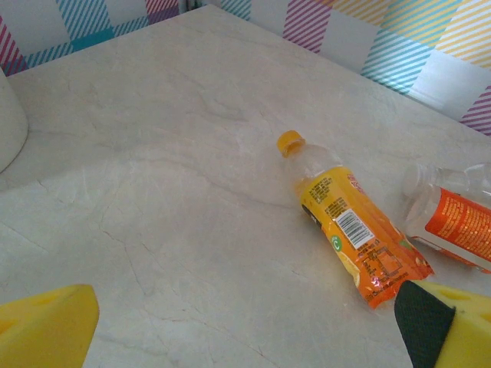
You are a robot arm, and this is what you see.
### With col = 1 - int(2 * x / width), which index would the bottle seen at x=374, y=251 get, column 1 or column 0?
column 0

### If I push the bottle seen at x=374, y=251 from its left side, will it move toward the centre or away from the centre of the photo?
away from the centre

